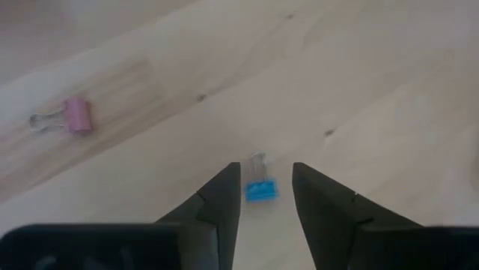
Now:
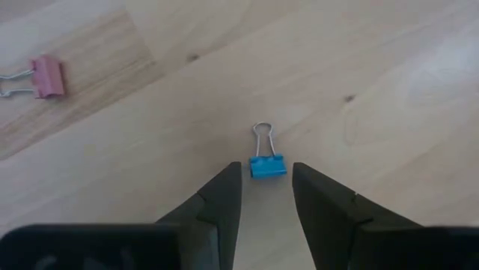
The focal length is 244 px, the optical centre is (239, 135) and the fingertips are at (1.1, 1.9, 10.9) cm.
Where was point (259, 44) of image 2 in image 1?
[257, 86]
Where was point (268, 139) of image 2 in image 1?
[262, 167]
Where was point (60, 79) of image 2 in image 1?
[88, 116]
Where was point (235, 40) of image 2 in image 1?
[237, 83]
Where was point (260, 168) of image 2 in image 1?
[255, 192]
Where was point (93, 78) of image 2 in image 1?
[115, 115]
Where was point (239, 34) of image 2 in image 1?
[240, 77]
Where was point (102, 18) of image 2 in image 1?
[124, 64]
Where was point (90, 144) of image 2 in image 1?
[110, 171]
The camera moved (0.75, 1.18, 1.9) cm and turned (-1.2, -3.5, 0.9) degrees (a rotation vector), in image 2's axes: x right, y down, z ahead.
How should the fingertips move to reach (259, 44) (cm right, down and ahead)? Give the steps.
Match in image 1: (257, 86)
Lens distortion: small
With the camera's turn undone = (257, 86) rotated by (1.2, 3.5, -0.9) degrees = (271, 80)
Disparity in y = 80 - 44 = 36 px
Pixels from centre = 80 - 135 = -55 px
Depth = (focal length · move down - pixels from centre · move ahead) / disparity = (244 · 1.18 - (-55) · 1.9) / 36 = (287.92 - (-104.5)) / 36 = 392.42 / 36 = 10.9 cm
Right of the camera = (x - centre x) · depth / focal length = (259 - 239) · 10.9 / 244 = 0.9 cm
Down from the camera = (y - centre y) · depth / focal length = (44 - 135) · 10.9 / 244 = -4.1 cm
From the fingertips = (right, down, depth) - fingertips = (0.9, -4.1, 10.9) - (1.1, 1.9, 10.9) = (-0.2, -6.0, 0.0) cm
Between the fingers? no
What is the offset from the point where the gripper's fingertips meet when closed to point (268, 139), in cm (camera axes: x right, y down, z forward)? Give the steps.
Match in image 1: (262, 167)
Lens distortion: small
With the camera's turn undone = (262, 167) rotated by (1.2, 3.5, -0.9) degrees = (278, 162)
Disparity in y = 162 - 139 = 23 px
Pixels from centre = 162 - 135 = 27 px
Depth = (focal length · move down - pixels from centre · move ahead) / disparity = (244 · 1.18 - 27 · 1.9) / 23 = (287.92 - 51.3) / 23 = 236.62 / 23 = 10.3 cm
Right of the camera = (x - centre x) · depth / focal length = (268 - 239) · 10.3 / 244 = 1.2 cm
Down from the camera = (y - centre y) · depth / focal length = (139 - 135) · 10.3 / 244 = 0.2 cm
From the fingertips = (right, down, depth) - fingertips = (1.2, 0.2, 10.3) - (1.1, 1.9, 10.9) = (0.1, -1.7, -0.6) cm
Between the fingers? no
